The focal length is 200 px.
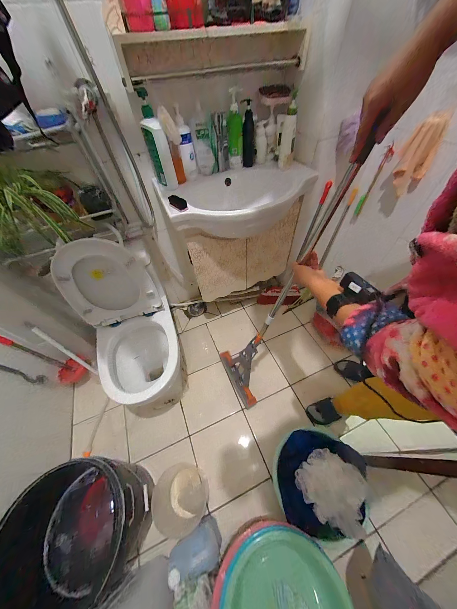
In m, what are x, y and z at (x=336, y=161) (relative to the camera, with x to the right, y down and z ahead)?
(0.447, -0.593, 0.822)

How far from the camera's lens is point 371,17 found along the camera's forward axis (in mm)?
575

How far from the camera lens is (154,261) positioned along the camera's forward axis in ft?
3.867

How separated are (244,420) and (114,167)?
133.0cm

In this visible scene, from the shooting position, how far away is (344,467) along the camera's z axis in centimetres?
74.1

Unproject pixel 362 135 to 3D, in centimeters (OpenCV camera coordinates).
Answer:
(24.8, -31.3, 36.6)

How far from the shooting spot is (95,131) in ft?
2.223

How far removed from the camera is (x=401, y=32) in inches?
24.44

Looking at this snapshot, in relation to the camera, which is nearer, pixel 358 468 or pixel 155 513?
pixel 358 468

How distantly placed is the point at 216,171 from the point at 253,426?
125.7cm

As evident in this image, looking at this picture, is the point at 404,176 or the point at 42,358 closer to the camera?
the point at 404,176

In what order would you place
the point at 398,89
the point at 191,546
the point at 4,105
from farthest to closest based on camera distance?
the point at 191,546, the point at 398,89, the point at 4,105

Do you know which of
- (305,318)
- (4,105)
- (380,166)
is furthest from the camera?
(305,318)

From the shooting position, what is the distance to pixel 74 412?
110.1cm

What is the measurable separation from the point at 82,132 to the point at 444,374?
1.051 m

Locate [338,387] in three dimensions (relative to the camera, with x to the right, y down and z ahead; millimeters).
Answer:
(623, 470, 1120)

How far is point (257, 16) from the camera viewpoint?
59.8 centimetres

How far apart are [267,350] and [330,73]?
1272mm

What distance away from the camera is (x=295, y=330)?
1.387 meters

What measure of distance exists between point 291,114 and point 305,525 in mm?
1486

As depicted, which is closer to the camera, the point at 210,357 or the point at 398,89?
the point at 398,89

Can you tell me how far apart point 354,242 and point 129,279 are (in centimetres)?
122.8

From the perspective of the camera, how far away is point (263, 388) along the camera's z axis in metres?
1.167
